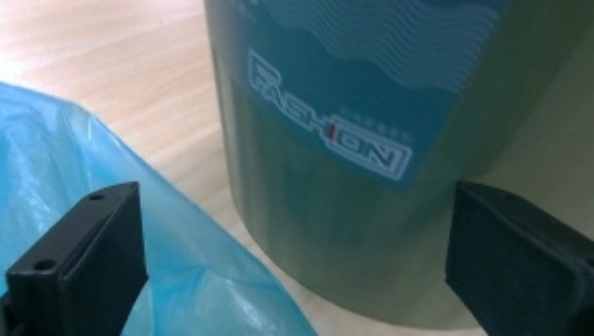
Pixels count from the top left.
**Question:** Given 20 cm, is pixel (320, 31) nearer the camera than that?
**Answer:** yes

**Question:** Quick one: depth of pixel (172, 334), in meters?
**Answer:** About 0.130 m.

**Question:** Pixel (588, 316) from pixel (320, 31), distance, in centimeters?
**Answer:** Best guess: 6.8 cm.

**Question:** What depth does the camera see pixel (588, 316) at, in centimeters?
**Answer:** Its depth is about 6.8 cm.

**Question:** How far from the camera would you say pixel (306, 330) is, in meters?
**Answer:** Pixel (306, 330) sits about 0.125 m away.

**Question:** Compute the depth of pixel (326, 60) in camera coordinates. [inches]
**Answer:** 3.9 in from the camera.

